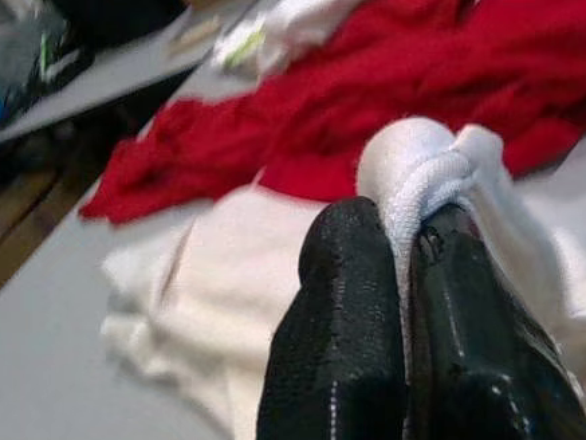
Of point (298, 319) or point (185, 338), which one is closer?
point (298, 319)

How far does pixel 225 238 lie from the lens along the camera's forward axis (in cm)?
42.0

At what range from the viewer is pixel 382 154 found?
95 mm

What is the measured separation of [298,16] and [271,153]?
0.18m

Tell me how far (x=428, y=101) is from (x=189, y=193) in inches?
10.83

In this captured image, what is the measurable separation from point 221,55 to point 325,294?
2.655 feet

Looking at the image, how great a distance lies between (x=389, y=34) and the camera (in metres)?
0.48

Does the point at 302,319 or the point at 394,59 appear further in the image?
the point at 394,59

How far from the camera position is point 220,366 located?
1.128 ft

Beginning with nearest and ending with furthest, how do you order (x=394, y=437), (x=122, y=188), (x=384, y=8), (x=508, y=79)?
(x=394, y=437) → (x=508, y=79) → (x=384, y=8) → (x=122, y=188)

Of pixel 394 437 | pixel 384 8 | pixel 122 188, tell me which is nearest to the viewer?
pixel 394 437

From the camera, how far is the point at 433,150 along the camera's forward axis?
9.2 centimetres

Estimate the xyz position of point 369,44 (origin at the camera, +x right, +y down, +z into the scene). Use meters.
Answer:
(0.072, -0.166, 0.500)

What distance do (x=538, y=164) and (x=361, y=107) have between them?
0.15 metres

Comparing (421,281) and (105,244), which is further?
(105,244)

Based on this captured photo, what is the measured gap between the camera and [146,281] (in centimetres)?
42.7

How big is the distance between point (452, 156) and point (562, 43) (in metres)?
0.30

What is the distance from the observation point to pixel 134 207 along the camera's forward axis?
2.037 ft

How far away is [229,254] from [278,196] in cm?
6.0

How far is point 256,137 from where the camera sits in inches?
20.57

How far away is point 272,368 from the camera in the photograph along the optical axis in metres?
0.07

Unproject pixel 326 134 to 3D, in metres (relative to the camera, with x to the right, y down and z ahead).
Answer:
(0.027, -0.068, 0.431)

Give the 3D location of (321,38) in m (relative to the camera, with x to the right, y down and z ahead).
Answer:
(0.030, -0.196, 0.574)
